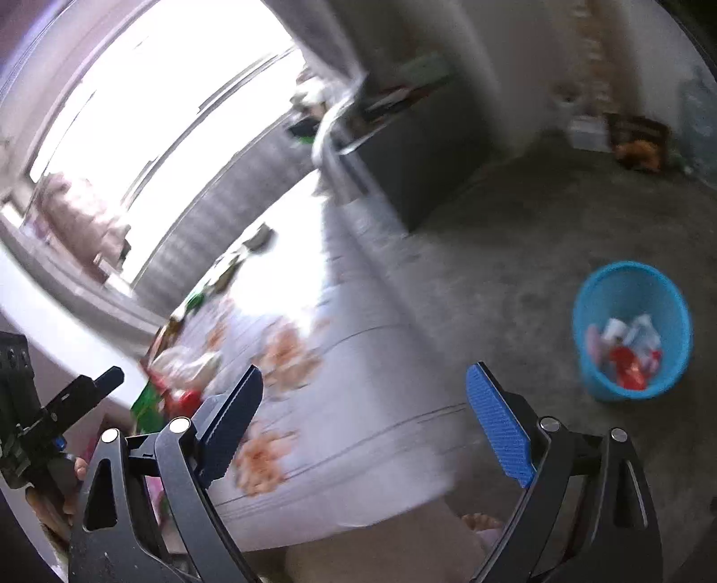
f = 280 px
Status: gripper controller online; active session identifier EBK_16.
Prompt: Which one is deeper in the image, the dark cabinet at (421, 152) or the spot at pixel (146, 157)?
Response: spot at pixel (146, 157)

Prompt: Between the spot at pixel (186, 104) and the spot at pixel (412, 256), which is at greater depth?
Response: spot at pixel (186, 104)

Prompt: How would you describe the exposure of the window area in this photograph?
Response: Overexposed and very bright

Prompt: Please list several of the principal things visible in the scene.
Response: Gripper jaws, covered table, blue bin, window, floor

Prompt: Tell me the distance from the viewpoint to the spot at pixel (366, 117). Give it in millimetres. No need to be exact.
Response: 879

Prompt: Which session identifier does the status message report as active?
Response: The active session identifier is EBK_16.

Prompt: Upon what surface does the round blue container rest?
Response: On the grey floor

